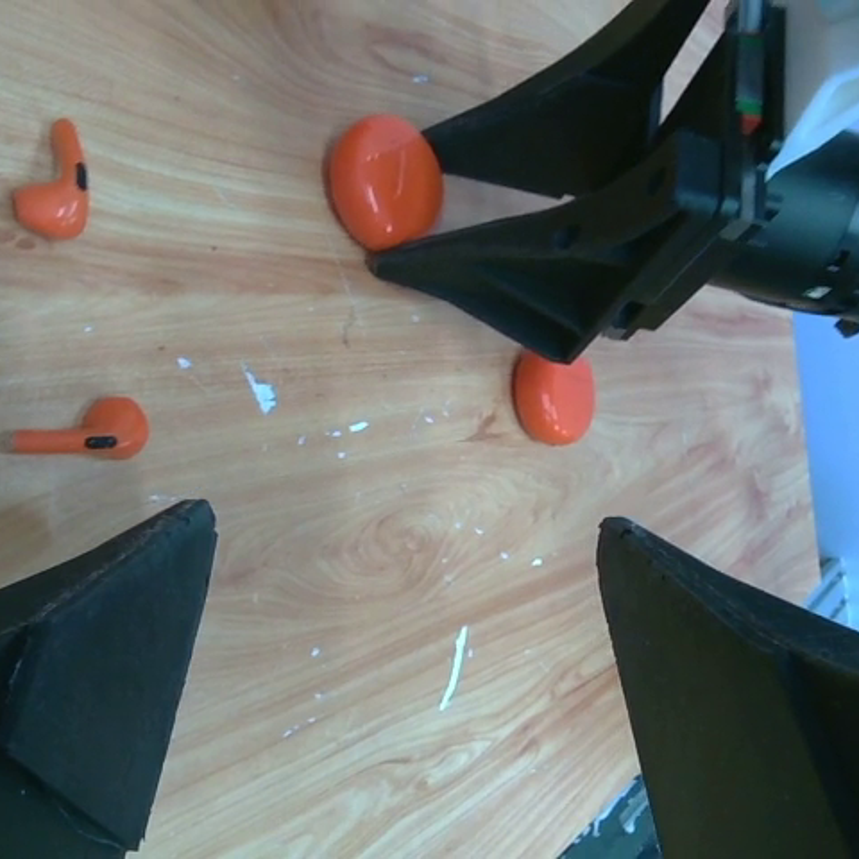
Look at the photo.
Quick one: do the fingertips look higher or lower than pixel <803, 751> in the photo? The fingertips are higher in the photo.
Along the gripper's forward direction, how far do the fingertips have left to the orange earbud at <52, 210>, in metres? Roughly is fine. 0.07m.
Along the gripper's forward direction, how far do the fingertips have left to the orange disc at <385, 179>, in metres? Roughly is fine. 0.14m.
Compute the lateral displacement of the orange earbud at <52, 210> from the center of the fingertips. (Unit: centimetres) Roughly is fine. It comes to 9cm left.
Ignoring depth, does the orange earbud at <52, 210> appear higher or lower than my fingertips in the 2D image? The orange earbud at <52, 210> is higher in the 2D image.
